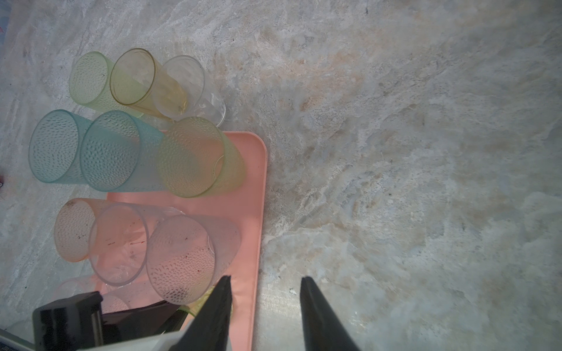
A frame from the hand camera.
Q1. A vertical line starts at the photo's centre and slides sideways. To reach a side edge without ever crossing the frosted dimpled plastic tumbler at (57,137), which way should it slide, right or left?
A1. right

Q2. Which half of the frame is the worse place to drop a tool that must not touch the frosted dimpled plastic tumbler, left or right?
A2. left

